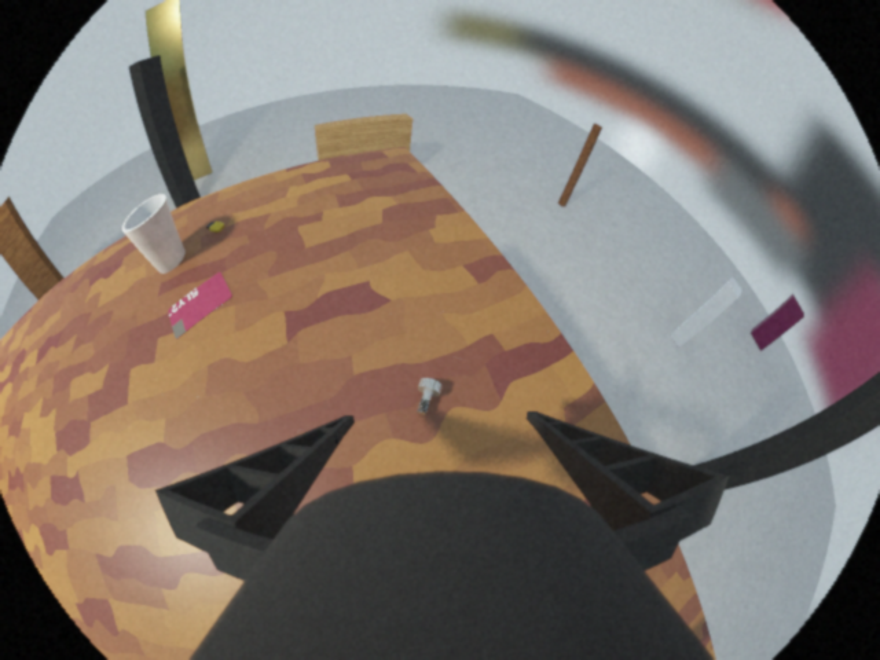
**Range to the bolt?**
0.233 m

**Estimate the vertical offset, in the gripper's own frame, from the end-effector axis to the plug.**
0.194 m up

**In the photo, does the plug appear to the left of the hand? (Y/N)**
Y

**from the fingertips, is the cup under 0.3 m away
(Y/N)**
N

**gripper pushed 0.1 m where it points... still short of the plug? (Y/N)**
Y

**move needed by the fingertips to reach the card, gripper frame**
0.277 m to the left, then 0.079 m up, then 0.092 m forward

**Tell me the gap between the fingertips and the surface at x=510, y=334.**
0.151 m

